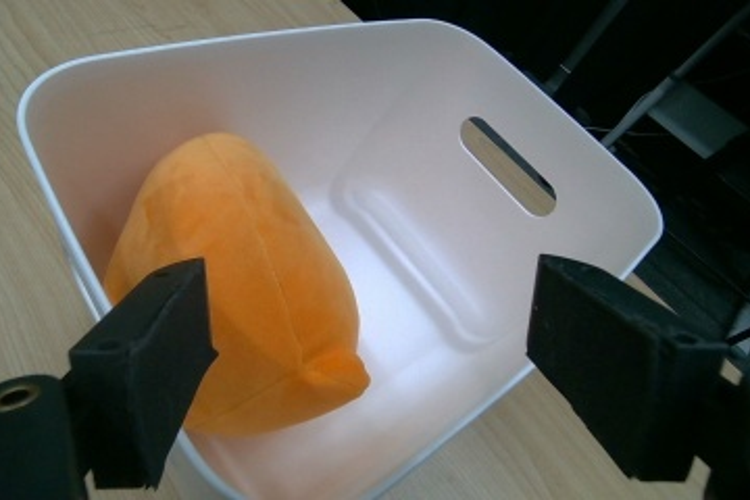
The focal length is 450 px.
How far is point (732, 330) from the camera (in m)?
1.396
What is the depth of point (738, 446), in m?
0.059
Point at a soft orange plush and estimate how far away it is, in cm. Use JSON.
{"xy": [240, 282], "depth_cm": 16.0}
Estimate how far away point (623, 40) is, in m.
1.664
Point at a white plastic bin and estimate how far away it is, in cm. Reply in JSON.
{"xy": [611, 196], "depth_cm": 24.9}
